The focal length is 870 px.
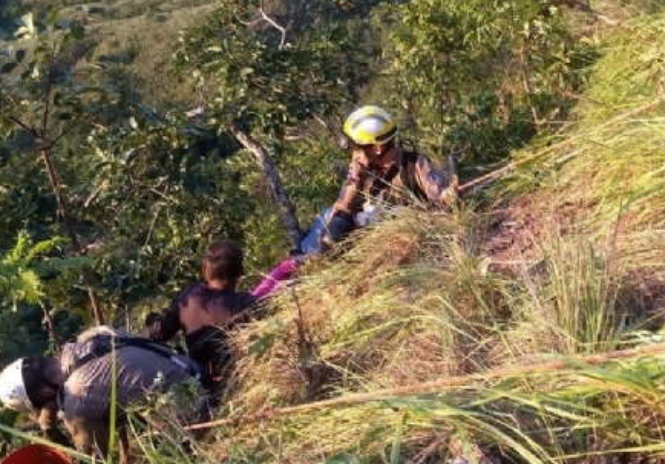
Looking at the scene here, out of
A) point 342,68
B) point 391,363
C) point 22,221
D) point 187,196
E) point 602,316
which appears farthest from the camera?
point 342,68

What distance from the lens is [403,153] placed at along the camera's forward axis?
4.22 m

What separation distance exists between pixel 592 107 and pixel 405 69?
213cm

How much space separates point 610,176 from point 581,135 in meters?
0.29

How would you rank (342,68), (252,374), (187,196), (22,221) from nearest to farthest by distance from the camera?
(252,374), (22,221), (187,196), (342,68)

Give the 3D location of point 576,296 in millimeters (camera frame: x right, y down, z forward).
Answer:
(600, 158, 2121)

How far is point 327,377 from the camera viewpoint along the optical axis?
279 centimetres

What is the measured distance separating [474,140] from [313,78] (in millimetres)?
1248

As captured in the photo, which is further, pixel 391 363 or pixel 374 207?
pixel 374 207

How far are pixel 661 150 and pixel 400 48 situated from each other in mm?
3546

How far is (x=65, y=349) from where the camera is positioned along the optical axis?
10.5 ft

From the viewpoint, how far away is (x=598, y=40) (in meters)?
5.11

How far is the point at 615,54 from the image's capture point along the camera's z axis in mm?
4642

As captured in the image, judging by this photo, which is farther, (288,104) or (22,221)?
(288,104)

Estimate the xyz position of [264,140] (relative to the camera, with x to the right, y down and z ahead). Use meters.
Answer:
(-0.42, -0.57, 5.46)

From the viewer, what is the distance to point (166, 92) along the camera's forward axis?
3274 cm

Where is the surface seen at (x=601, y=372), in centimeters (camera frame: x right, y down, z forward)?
(55, 29, 177)

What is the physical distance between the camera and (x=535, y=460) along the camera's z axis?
1671 millimetres

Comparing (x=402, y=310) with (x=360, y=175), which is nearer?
(x=402, y=310)

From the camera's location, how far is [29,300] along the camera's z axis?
260cm

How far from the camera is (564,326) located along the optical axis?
6.87 feet

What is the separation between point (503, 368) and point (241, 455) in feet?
2.06

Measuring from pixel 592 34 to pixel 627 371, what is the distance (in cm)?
407
